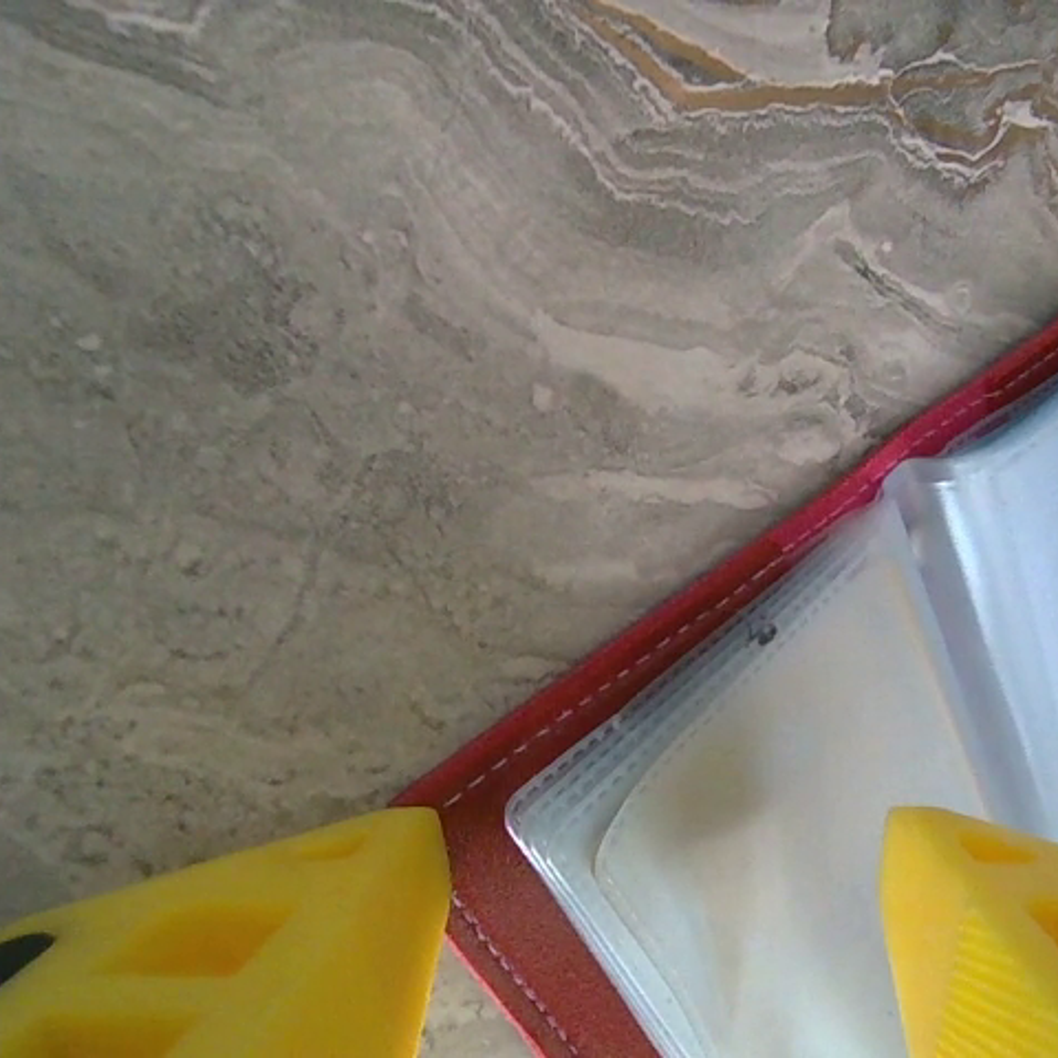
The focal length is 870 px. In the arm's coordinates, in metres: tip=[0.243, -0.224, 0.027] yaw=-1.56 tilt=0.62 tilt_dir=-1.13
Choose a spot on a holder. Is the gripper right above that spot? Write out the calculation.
Holder: at (660, 644)
Where the gripper would land: (617, 818)
Offset right in the picture ~ 0.009 m
Offset up in the picture ~ 0.018 m
Picture right, in the arm's axes = (cos(yaw), sin(yaw)) = (cos(-1.56), sin(-1.56)) = (0.011, -1.000)
Picture up, in the arm's axes = (-sin(yaw), cos(yaw)) = (1.000, 0.011)
Move = offset right * picture right + offset up * picture up = 0.009 * (0.011, -1.000) + 0.018 * (1.000, 0.011) = (0.018, -0.009) m
New position = tip + move = (0.243, -0.224) + (0.018, -0.009) = (0.261, -0.233) m
Distance to move = sqrt(0.018**2 + (-0.009)**2) = 0.02012 m
Lined up (within 0.02 m)? 0.02012 >= 0.02, so no
